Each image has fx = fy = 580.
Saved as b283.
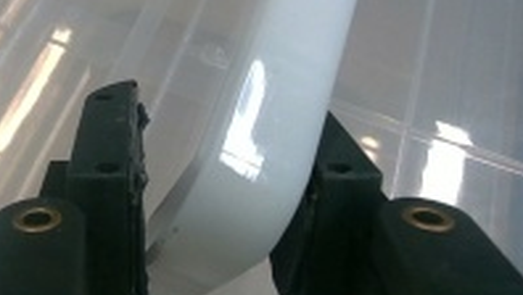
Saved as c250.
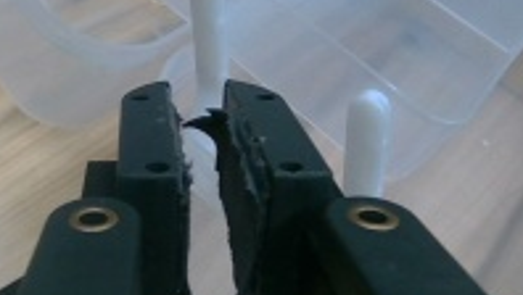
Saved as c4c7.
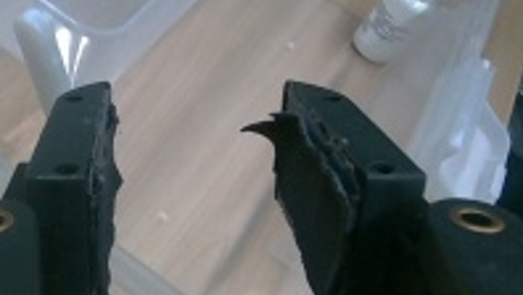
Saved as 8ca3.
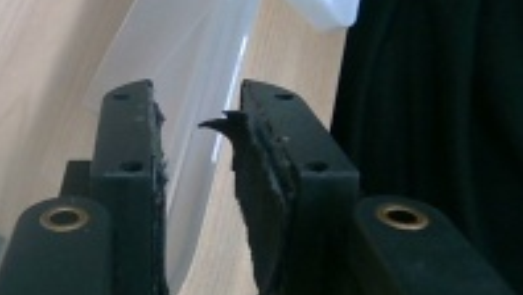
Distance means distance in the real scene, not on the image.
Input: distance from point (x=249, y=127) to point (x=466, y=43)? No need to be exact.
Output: around 8 in
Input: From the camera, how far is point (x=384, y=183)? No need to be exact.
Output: around 11 in
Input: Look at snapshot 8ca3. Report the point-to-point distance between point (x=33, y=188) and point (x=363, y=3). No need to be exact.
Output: around 8 in
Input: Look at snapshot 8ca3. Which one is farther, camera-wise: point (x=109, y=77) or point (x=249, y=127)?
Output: point (x=109, y=77)
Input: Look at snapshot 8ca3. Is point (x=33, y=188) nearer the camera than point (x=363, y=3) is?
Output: yep
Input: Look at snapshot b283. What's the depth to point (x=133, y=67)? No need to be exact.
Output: around 13 in
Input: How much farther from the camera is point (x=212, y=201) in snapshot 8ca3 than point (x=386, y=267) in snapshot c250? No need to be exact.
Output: 6 in
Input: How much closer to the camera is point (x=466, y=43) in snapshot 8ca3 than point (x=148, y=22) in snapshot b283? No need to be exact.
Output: 2 in
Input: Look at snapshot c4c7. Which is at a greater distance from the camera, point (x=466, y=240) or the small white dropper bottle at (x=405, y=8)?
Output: the small white dropper bottle at (x=405, y=8)
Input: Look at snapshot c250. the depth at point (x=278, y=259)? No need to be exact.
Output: around 3 in
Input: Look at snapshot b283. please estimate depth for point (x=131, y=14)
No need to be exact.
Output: around 13 in
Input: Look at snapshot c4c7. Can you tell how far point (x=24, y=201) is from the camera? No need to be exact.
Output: around 3 in
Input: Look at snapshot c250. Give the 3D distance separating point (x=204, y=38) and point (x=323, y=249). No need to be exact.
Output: around 4 in
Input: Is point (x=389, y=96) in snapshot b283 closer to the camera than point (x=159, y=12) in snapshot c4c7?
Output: nope
